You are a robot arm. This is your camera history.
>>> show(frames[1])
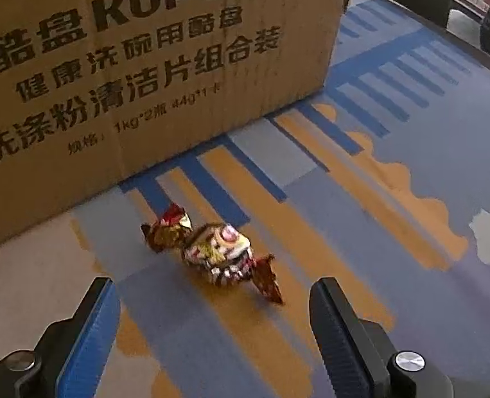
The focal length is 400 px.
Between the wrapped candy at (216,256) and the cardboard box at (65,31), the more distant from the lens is the wrapped candy.
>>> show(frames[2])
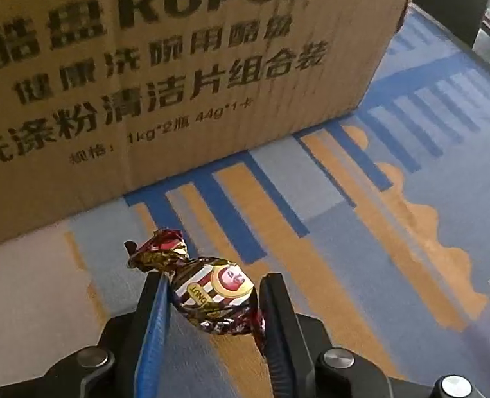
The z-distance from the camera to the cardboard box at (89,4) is 3.3 in.
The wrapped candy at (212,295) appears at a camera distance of 4.5 in.
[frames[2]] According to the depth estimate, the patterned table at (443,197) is 7.3 in from the camera.
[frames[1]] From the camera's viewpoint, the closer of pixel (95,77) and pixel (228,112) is pixel (95,77).
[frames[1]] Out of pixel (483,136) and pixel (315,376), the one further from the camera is pixel (483,136).
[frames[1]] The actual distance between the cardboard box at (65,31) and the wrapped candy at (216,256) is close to 3.7 in.
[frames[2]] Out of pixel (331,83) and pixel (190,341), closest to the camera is pixel (190,341).
